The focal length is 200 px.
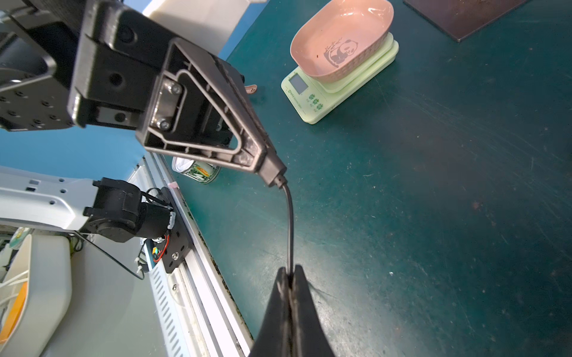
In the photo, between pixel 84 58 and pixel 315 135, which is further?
pixel 315 135

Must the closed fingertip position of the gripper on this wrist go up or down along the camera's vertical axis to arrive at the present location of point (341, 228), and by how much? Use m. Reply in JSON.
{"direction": "down", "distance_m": 0.025}

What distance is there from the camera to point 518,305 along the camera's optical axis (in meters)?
0.17

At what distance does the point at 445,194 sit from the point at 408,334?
143 mm

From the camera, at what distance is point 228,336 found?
28.7 cm

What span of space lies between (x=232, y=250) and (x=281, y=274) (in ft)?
0.91

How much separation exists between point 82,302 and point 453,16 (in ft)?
3.10

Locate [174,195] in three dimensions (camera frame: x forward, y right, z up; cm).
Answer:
(47.2, -26.3, -5.8)

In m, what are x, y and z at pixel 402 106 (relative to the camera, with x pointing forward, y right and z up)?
(0.291, 0.170, 0.084)

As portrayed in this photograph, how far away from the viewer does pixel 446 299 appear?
19.6 centimetres

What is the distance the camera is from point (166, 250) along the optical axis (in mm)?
406

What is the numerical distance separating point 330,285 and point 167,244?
33.6cm

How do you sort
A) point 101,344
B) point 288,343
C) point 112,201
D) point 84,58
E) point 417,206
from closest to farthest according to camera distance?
point 288,343 → point 84,58 → point 417,206 → point 112,201 → point 101,344

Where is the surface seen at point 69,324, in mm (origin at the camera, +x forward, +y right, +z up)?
(491, -528, -357)

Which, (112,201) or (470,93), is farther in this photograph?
(112,201)

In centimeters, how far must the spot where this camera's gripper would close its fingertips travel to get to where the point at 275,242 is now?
22.0

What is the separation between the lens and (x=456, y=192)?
223 mm

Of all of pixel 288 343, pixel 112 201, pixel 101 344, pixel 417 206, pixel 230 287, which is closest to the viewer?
pixel 288 343

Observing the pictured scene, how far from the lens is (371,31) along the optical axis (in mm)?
319

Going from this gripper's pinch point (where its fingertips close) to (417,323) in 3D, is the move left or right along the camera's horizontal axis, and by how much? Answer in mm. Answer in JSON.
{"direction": "right", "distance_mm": 130}

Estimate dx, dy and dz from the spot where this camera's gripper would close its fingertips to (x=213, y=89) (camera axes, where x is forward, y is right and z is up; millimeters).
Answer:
(16, -41, 91)

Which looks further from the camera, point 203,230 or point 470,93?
point 203,230

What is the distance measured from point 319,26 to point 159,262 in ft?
1.76

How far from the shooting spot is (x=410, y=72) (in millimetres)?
306

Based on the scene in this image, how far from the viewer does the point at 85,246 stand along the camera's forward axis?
1.992ft

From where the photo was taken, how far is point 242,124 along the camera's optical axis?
0.10m

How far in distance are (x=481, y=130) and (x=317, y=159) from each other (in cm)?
20.2
